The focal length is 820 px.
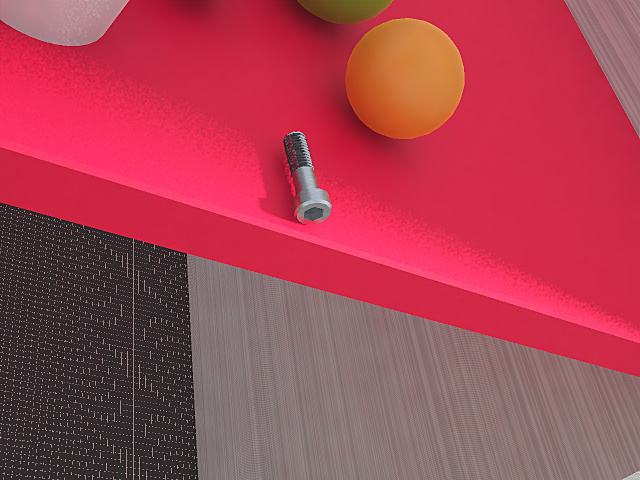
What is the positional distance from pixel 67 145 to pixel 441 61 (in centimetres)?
17.3

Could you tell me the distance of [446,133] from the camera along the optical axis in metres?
0.450

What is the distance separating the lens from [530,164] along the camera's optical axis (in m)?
0.488

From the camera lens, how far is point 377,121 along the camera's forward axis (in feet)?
1.257

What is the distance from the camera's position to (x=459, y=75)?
379mm

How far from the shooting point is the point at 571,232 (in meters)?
0.465

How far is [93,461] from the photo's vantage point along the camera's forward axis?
1022 mm

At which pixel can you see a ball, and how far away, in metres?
(404,78), 0.367 metres

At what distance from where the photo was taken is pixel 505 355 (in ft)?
2.257

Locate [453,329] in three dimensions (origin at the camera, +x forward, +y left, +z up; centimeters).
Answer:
(75.0, -12.2, -8.2)

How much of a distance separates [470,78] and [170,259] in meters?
0.861

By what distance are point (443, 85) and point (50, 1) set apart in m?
0.172

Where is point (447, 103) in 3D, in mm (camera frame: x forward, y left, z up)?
(378, -59, 63)

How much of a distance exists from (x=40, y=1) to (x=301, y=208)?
0.121 m

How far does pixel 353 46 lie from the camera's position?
0.449 metres

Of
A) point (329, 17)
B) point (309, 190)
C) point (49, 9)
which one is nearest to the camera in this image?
point (49, 9)

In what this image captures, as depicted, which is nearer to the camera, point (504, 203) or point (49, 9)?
point (49, 9)

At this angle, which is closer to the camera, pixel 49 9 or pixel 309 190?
pixel 49 9
